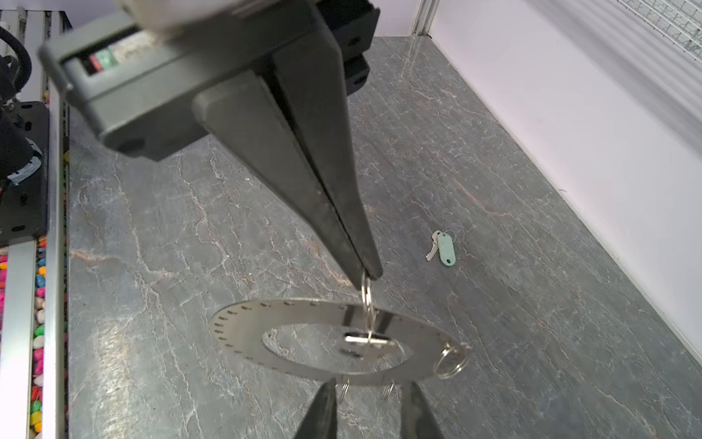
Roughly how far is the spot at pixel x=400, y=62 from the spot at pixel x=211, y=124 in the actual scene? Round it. Just about 69 centimeters.
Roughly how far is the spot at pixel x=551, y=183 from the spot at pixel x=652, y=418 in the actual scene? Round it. Just about 35 centimeters.
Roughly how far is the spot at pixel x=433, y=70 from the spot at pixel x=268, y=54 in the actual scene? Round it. Just about 70 centimeters.
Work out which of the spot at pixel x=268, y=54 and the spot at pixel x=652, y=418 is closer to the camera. The closer one is the spot at pixel x=268, y=54.
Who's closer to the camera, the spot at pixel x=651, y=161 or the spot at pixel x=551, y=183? the spot at pixel x=651, y=161
